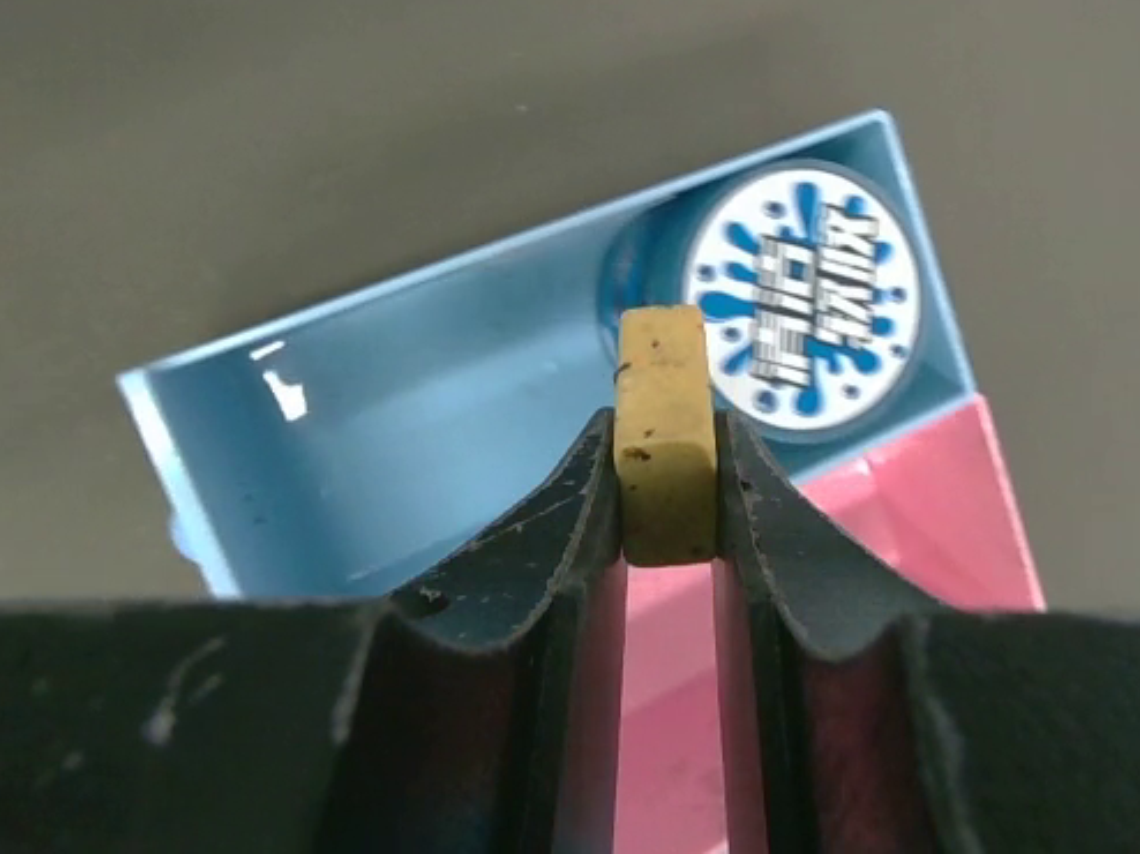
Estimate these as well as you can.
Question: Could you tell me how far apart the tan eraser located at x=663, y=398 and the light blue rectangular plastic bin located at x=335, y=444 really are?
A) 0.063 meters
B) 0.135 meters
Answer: B

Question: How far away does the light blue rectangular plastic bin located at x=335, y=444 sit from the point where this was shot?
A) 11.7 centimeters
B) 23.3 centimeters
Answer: B

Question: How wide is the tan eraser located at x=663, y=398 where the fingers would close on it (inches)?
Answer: 0.5 inches

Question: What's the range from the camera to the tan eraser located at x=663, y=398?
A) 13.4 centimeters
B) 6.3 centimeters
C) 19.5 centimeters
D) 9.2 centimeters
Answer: A

